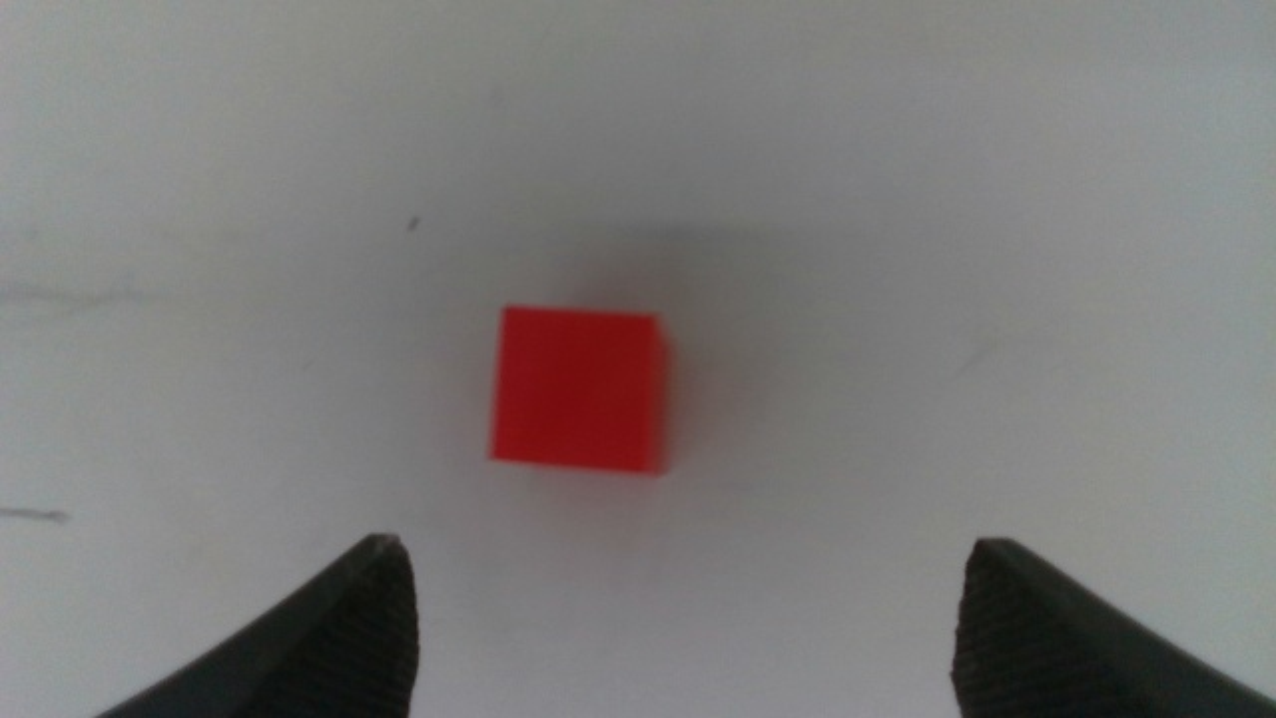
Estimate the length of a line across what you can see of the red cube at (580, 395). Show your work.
Physical size ≈ 4.4 cm
Opposite edges: (576, 466), (587, 311)
Size in pixels = sqrt((587 - 576)^2 + (466 - 311)^2) = 155 px
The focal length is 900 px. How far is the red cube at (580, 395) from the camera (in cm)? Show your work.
Distance = focal length * physical size / size in pixels = 900 * 4.4 / 155 = 25.5 cm
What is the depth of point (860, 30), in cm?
33.1
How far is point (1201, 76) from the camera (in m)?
0.31
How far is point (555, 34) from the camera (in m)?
0.34
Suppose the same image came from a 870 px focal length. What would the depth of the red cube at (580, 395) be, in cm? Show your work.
Distance = focal length * physical size / size in pixels = 870 * 4.4 / 155 = 24.7 cm
